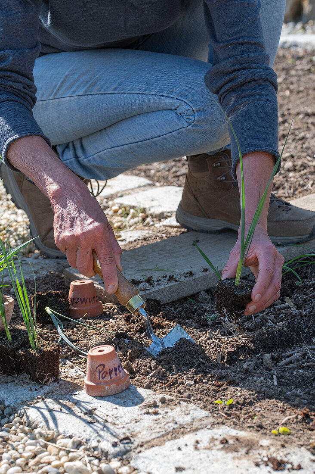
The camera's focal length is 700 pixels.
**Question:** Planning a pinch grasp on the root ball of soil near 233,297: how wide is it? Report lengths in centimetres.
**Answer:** 6.5 centimetres

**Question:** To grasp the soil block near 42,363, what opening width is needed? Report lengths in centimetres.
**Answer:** 6.9 centimetres

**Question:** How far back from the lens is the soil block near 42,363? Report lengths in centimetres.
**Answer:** 117.5 centimetres

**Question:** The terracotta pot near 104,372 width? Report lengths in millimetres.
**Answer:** 80 millimetres

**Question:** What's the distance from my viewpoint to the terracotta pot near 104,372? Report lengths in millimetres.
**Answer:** 1133 millimetres

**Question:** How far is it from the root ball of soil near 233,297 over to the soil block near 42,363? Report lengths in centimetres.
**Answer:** 35.4 centimetres

